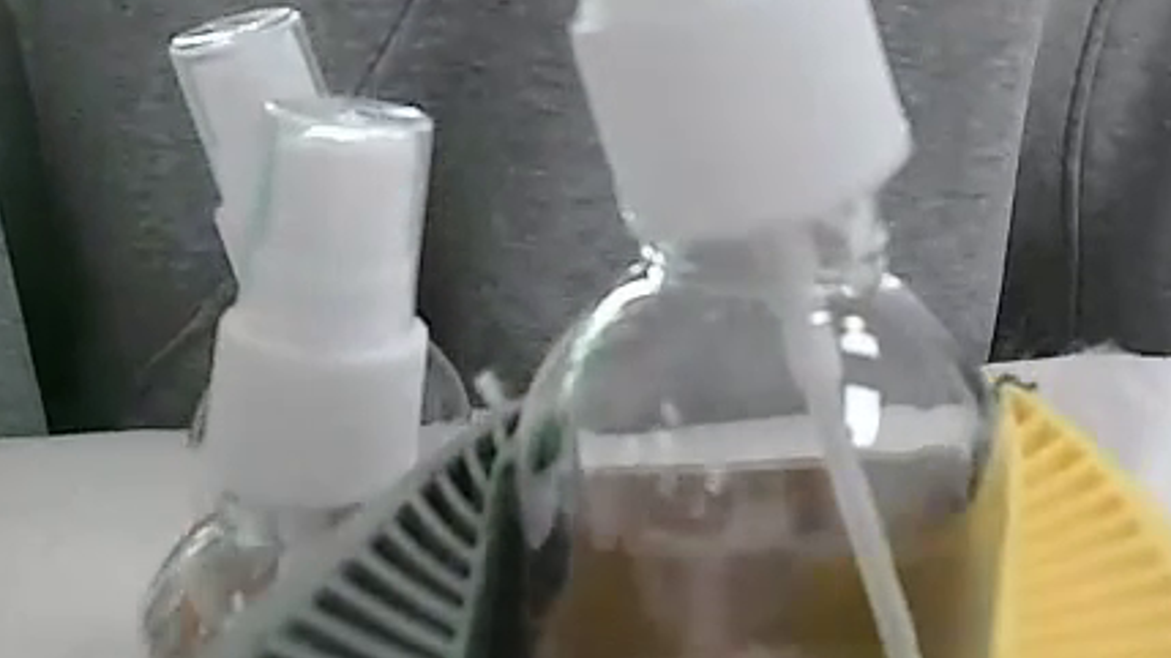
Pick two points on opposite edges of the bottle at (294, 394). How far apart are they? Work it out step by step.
True size ≈ 2.4 cm
Edge pixels: (212, 375), (419, 425)
Apparent size = sqrt((419 - 212)^2 + (425 - 375)^2) = 213 px
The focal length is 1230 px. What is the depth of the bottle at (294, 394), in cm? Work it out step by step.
Distance from the camera = focal length * true size / apparent size = 1230 * 2.4 / 213 = 13.9 cm
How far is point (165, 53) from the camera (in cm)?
34.1
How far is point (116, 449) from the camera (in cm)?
32.6
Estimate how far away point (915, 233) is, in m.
0.380
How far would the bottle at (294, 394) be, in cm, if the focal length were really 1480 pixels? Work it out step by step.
Distance from the camera = focal length * true size / apparent size = 1480 * 2.4 / 213 = 16.7 cm
